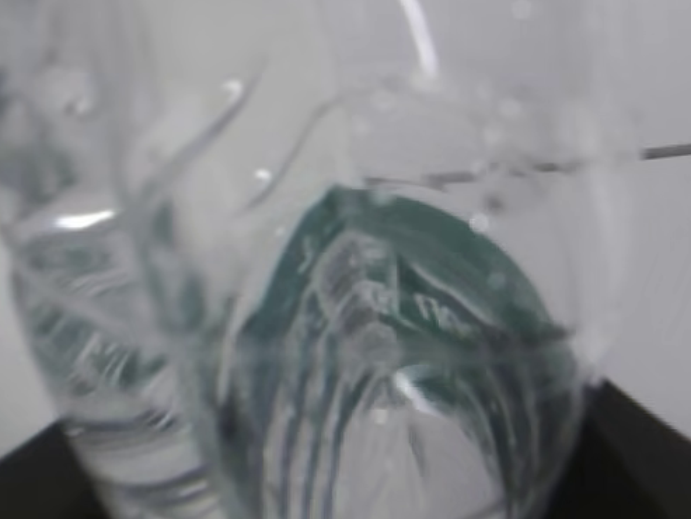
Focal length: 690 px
Tell me if the spot at (681, 153) is nearer to the camera than 6 inches. Reply YES or NO.
NO.
Estimate the camera's range to the spot at (687, 178).
10.3 inches.
camera to the spot at (680, 250) distance pls
10.5 inches.
Depth of the spot at (681, 198) from the viewer?
10.4 inches.
How far away does the spot at (688, 356) sit from the point where this was shot?
10.6 inches.
What's the as-the-crow-flies distance from the spot at (38, 362) to the spot at (690, 403)?
10.1 inches.
what is distance of the spot at (38, 362) to the camera
10.9 inches.
the depth at the spot at (690, 403)?
10.8 inches.
